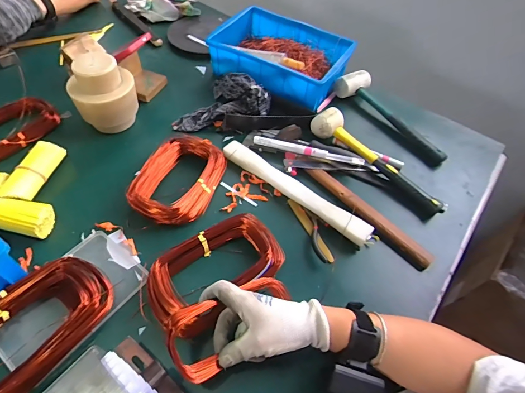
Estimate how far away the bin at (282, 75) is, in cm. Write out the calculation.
Edge pixels: (213, 31), (338, 77)
Real size ≈ 31.0 cm
Size in pixels = sqrt((338 - 213)^2 + (77 - 31)^2) = 133 px
Focal length ≈ 330 px
Distance from the camera = focal length * real size / size in pixels = 330 * 31.0 / 133 = 76.9 cm
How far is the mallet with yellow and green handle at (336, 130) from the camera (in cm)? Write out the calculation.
Edge pixels: (317, 114), (432, 216)
Real size ≈ 28.6 cm
Size in pixels = sqrt((432 - 317)^2 + (216 - 114)^2) = 154 px
Distance from the camera = focal length * real size / size in pixels = 330 * 28.6 / 154 = 61.3 cm
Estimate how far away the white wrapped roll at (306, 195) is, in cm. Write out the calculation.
Edge pixels: (225, 147), (370, 239)
Real size ≈ 29.5 cm
Size in pixels = sqrt((370 - 225)^2 + (239 - 147)^2) = 172 px
Distance from the camera = focal length * real size / size in pixels = 330 * 29.5 / 172 = 56.6 cm
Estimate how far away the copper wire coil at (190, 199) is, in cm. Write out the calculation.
Edge pixels: (205, 139), (157, 223)
Real size ≈ 16.5 cm
Size in pixels = sqrt((205 - 157)^2 + (223 - 139)^2) = 97 px
Distance from the camera = focal length * real size / size in pixels = 330 * 16.5 / 97 = 56.1 cm
